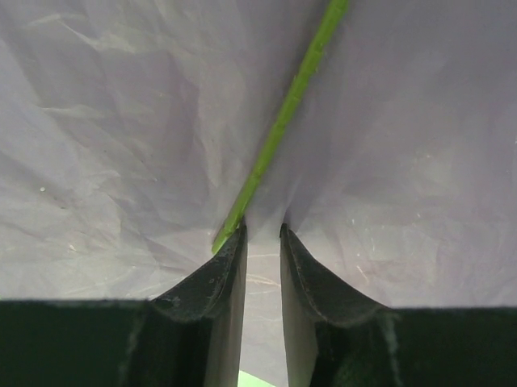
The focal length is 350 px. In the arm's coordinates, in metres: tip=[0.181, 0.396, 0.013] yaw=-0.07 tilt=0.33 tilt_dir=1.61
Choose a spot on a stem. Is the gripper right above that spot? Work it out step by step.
Stem: pixel (287, 108)
Where the gripper would land: (263, 233)
Error right in the image ~ 0.008 m
Error up in the image ~ 0.056 m
Image right, in the arm's axes = (cos(yaw), sin(yaw)) = (cos(-0.07), sin(-0.07)) = (0.998, -0.070)
Image up, in the arm's axes = (-sin(yaw), cos(yaw)) = (0.070, 0.998)
Move = error right * image right + error up * image up = 0.008 * (0.998, -0.070) + 0.056 * (0.070, 0.998) = (0.012, 0.055) m
New position = tip + move = (0.181, 0.396) + (0.012, 0.055) = (0.193, 0.451) m
Distance to move = sqrt(0.012**2 + 0.055**2) = 0.056 m
Lined up (within 0.02 m)? 0.056 >= 0.02, so no
